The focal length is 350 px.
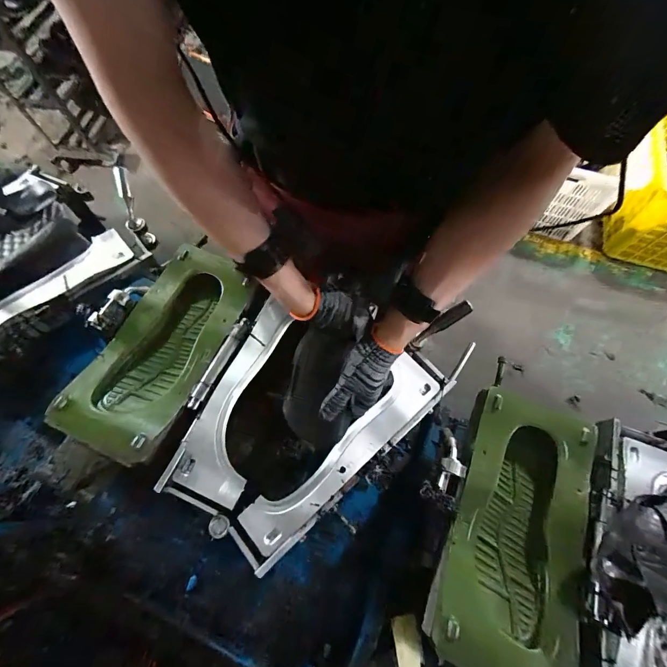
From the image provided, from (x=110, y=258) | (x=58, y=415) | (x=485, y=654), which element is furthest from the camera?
(x=110, y=258)

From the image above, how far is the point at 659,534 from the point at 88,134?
2557 millimetres

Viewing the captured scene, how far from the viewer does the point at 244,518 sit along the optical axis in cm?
48.2

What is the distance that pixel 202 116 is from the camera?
0.36m

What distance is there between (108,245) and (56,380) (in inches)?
11.41

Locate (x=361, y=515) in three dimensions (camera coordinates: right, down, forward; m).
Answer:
(0.051, 0.338, 0.643)

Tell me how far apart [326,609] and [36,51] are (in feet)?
7.36

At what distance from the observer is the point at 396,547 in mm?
652

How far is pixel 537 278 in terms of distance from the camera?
5.943 feet

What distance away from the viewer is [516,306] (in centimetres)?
183.8

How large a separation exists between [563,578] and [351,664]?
1.166 ft

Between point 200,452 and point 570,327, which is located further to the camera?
point 570,327

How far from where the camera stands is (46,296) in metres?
0.58

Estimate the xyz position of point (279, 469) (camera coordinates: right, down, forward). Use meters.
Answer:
(-0.102, 0.254, 0.648)

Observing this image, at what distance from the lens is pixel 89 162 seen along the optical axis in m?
1.80

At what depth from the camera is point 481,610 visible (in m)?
0.46

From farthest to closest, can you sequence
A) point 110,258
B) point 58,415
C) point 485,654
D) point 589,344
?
point 589,344 > point 110,258 > point 58,415 > point 485,654

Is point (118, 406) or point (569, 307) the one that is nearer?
point (118, 406)

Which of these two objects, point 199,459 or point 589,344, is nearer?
point 199,459

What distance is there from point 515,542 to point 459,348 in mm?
1448

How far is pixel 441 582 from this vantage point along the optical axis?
474mm

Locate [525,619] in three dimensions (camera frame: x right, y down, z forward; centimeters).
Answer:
(25.5, 38.2, 46.1)
